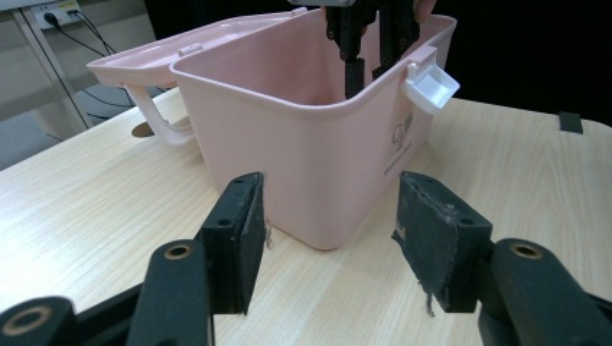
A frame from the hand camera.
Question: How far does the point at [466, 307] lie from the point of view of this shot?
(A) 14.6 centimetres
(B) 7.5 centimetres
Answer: B

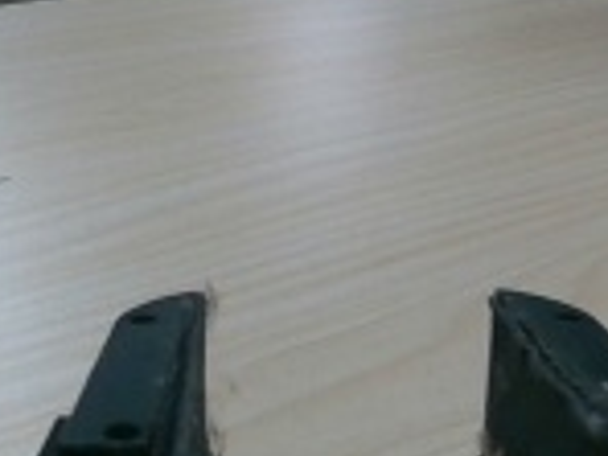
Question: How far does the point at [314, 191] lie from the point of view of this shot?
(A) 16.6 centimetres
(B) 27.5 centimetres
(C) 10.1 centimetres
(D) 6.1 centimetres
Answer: B

